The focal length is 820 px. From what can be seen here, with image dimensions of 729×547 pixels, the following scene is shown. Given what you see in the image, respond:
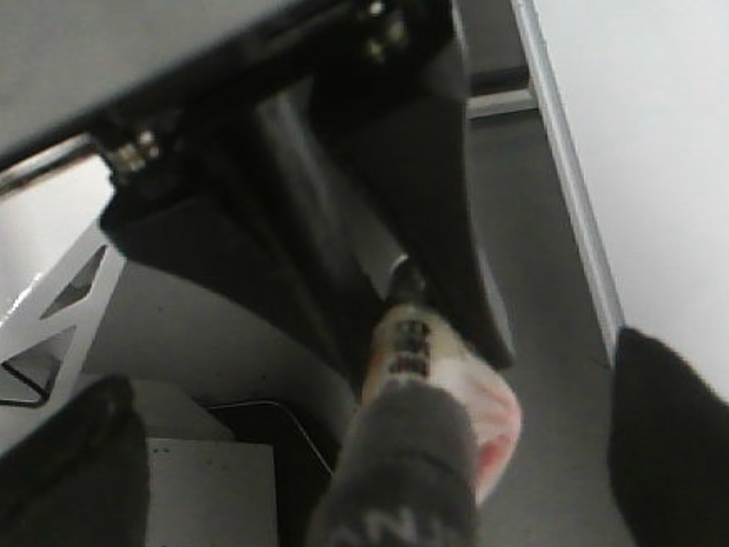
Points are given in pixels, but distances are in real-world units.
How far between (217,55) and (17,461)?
5.9cm

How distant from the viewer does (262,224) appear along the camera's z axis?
0.140m

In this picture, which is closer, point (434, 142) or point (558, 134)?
point (434, 142)

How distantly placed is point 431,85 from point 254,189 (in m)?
0.035

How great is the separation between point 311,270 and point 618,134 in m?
0.358

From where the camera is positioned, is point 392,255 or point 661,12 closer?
point 392,255

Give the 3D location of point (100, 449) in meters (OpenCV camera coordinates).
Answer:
(-0.031, 0.020, 0.098)

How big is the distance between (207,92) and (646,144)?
36.8cm

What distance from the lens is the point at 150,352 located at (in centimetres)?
119.0

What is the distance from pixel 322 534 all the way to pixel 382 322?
8.1 cm

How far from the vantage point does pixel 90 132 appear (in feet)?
0.405

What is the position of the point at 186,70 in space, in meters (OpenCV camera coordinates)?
(-0.026, -0.029, 0.117)

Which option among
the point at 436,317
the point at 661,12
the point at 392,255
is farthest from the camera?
the point at 661,12

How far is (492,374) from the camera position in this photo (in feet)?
0.511

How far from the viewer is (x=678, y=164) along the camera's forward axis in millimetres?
425

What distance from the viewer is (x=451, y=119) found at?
0.418 ft

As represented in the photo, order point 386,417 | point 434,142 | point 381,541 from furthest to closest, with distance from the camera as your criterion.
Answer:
1. point 434,142
2. point 386,417
3. point 381,541

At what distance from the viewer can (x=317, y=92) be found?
12.9cm

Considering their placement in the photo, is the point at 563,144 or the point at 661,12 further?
the point at 563,144

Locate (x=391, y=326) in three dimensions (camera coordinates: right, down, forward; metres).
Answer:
(0.005, 0.010, 0.160)

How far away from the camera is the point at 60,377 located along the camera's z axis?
1.787 feet

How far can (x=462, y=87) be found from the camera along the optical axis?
0.126 m

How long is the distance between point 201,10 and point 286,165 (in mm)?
50
